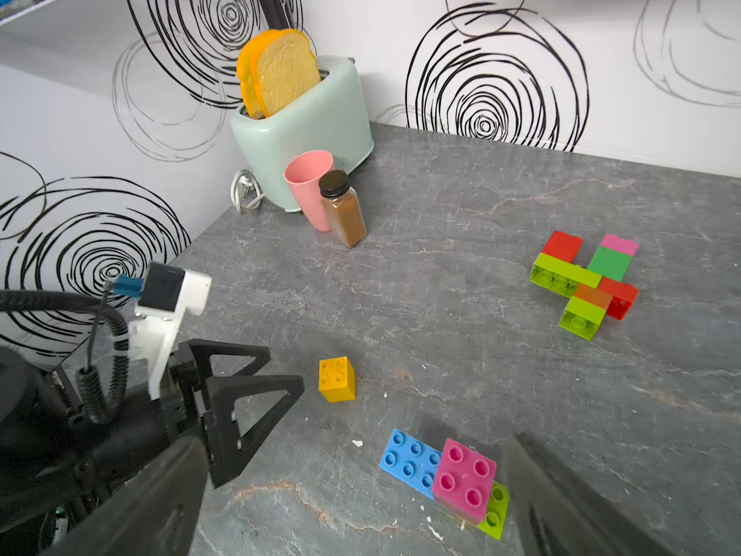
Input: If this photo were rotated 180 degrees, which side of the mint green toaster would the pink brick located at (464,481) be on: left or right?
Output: left
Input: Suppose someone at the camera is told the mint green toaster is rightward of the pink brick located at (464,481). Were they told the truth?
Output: no
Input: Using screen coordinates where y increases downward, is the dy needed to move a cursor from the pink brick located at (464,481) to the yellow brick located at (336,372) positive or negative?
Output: negative
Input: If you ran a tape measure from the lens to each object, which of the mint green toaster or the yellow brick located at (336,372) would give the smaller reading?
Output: the yellow brick
